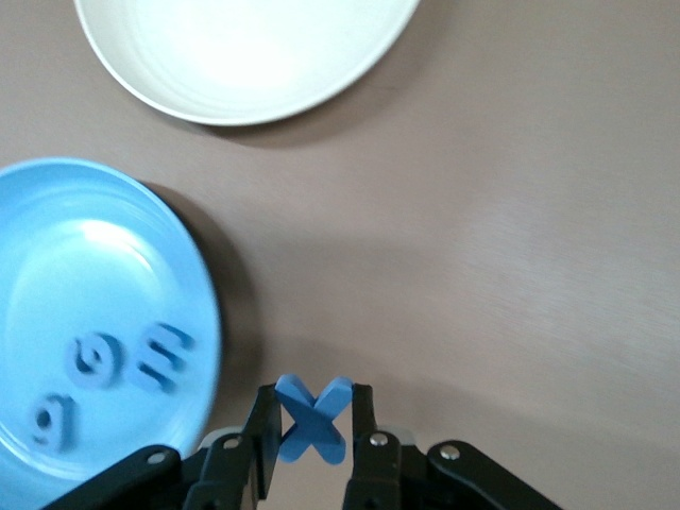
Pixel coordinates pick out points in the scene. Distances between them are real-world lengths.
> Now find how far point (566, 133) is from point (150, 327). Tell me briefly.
Estimated: 24.1 cm.
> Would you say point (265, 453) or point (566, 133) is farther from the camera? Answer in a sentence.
I think point (566, 133).
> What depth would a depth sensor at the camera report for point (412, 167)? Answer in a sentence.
Its depth is about 21.6 cm.
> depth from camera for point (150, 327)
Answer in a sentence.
Its depth is about 22.5 cm.
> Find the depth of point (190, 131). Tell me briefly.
About 23.9 cm.
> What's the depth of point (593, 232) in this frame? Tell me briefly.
Somewhere near 20.0 cm.
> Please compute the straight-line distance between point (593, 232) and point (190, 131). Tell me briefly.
About 22.4 cm, straight-line.
